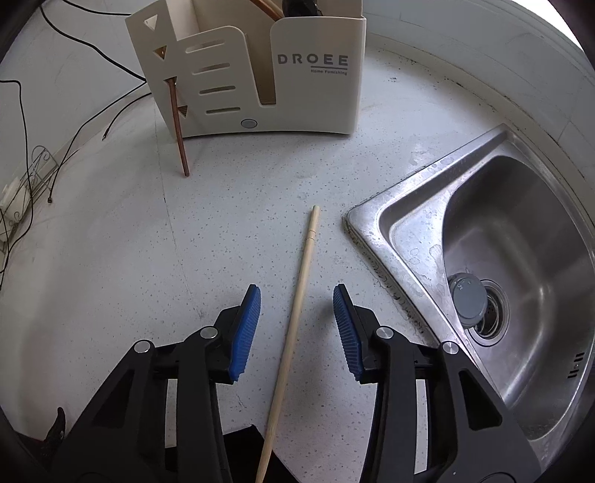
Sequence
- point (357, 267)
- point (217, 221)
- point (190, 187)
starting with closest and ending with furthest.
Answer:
point (357, 267), point (217, 221), point (190, 187)

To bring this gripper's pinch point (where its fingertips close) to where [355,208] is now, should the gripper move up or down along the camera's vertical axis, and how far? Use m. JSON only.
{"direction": "up", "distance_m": 0.055}

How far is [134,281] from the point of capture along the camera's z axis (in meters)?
0.145

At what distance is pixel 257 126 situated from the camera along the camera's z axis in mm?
206

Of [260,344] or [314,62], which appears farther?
[314,62]

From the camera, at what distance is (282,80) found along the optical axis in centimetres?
15.9

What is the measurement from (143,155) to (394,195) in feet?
0.933

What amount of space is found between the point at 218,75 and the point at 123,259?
18.0 centimetres

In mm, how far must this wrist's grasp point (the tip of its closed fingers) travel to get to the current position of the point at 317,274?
20

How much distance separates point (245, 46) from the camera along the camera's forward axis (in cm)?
13.1

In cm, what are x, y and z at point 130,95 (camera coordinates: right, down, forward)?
(-35.4, -29.9, 32.3)

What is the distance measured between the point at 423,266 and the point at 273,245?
0.107m

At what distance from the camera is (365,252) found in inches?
5.68

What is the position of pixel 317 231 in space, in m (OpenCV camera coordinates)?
(0.015, -0.002, 0.156)

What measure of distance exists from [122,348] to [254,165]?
0.622 ft

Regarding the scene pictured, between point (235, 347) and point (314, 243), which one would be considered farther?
point (314, 243)

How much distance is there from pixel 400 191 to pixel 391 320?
0.318ft

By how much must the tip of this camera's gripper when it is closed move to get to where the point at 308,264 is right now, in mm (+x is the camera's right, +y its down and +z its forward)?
(7, -18, 11)

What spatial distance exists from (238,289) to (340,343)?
7.0 centimetres

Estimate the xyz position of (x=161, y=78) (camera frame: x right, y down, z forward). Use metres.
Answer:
(-0.129, -0.151, 0.153)

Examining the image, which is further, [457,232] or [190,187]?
[457,232]

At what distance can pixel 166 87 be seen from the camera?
0.164 m

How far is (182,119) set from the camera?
199 millimetres

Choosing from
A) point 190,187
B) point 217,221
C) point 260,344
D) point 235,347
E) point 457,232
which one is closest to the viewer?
point 235,347

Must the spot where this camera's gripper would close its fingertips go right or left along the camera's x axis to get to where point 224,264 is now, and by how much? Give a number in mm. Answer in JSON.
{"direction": "left", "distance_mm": 49}

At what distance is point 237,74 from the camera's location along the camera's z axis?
15.5 cm

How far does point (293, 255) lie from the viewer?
0.485 ft
